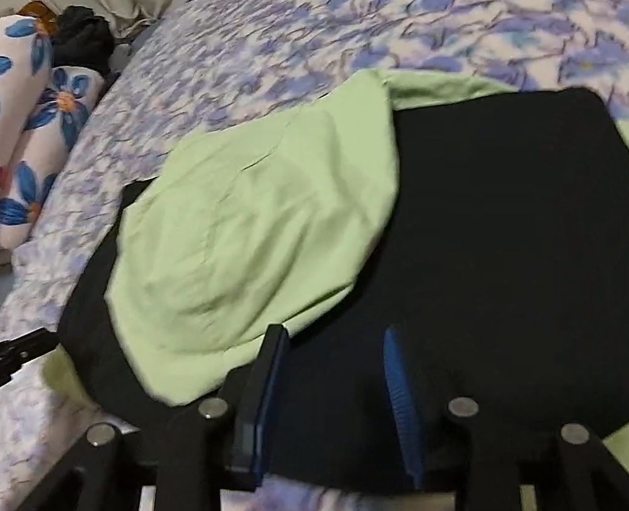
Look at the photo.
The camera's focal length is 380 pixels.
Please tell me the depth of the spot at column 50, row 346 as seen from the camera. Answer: 279 mm.
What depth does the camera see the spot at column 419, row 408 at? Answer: 79 mm.
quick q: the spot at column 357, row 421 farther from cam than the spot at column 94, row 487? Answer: Yes.
